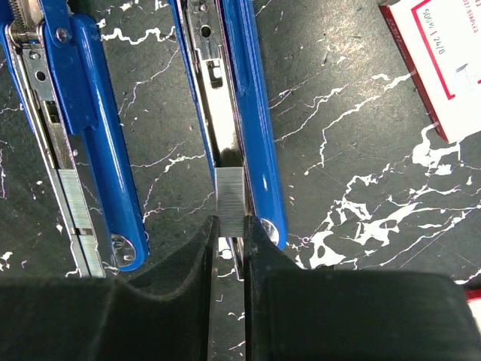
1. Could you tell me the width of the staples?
13 millimetres.
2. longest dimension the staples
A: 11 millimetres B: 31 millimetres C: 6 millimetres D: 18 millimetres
B
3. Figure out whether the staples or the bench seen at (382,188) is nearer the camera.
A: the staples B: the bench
A
